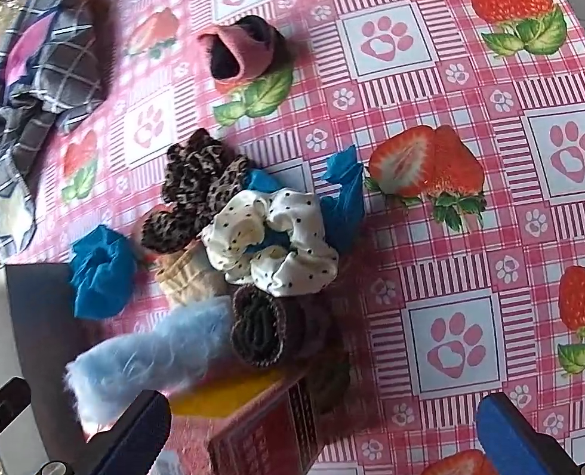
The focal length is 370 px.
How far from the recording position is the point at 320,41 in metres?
0.285

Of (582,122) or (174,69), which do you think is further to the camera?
(174,69)

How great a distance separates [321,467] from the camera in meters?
0.269

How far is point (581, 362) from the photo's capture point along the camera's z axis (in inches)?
7.42

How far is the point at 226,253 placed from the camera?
0.221 meters

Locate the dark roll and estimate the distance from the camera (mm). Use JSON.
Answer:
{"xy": [270, 324], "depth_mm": 224}

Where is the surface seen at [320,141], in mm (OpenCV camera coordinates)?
(21, -76, 283)

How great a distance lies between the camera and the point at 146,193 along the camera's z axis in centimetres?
35.9

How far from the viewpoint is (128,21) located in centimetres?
41.6

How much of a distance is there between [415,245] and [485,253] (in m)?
0.051

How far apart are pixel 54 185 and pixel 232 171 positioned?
1.096ft

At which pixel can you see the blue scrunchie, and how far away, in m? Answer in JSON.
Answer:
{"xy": [103, 268], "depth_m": 0.319}

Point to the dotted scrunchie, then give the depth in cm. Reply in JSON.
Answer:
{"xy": [276, 238], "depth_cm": 22.9}

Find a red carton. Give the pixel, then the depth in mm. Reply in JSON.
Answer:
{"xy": [258, 453], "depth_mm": 170}

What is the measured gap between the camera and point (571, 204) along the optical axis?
0.202 meters

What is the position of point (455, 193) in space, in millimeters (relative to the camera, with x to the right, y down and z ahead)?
(114, -34, 240)

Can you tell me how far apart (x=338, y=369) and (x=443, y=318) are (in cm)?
8.7

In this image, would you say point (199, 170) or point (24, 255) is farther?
point (24, 255)

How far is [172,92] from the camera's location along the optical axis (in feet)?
1.182

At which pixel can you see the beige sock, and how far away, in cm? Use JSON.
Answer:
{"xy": [193, 271], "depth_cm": 27.4}

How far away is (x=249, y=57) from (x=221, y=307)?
19.4cm

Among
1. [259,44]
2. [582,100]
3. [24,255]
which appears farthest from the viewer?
[24,255]
